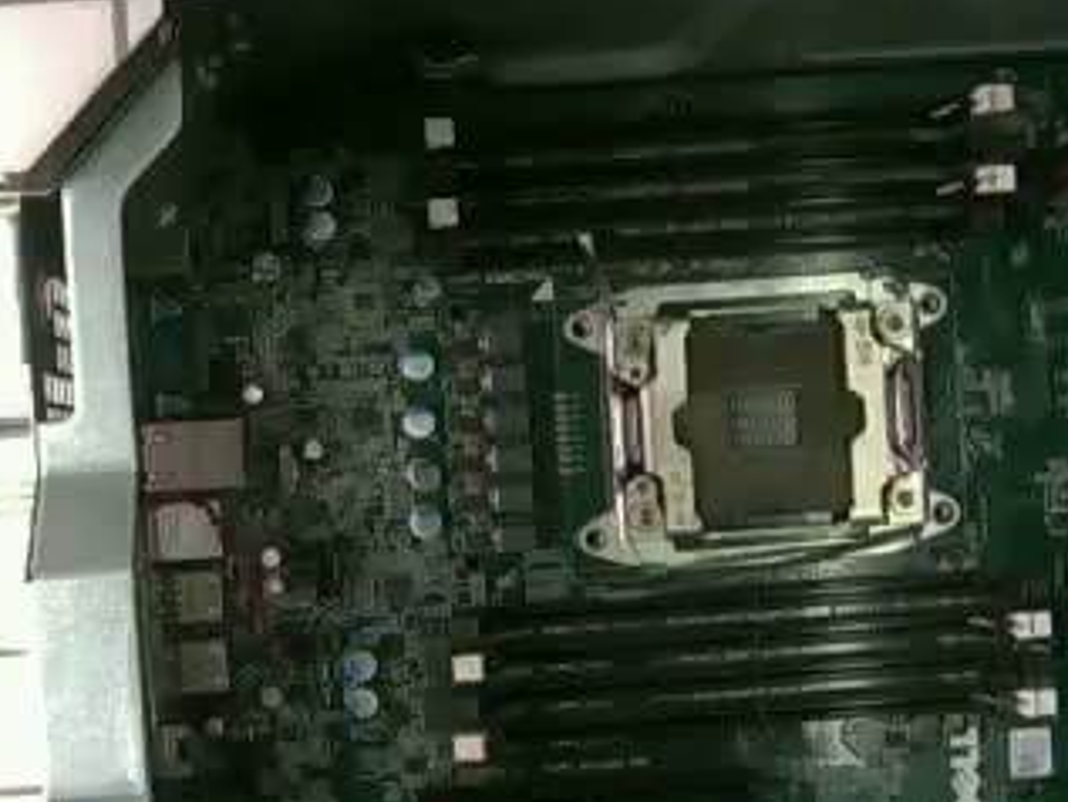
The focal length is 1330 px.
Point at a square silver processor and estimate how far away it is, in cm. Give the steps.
Position in the image: (766, 419)
Endpoints: (607, 430), (920, 410)
Size in pixels = sqrt((920 - 607)^2 + (430 - 410)^2) = 314 px
Physical size ≈ 8.4 cm
Depth = focal length * physical size / size in pixels = 1330 * 8.4 / 314 = 35.6 cm
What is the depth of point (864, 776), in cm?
36.1
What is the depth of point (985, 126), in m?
0.34
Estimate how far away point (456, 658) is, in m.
0.34
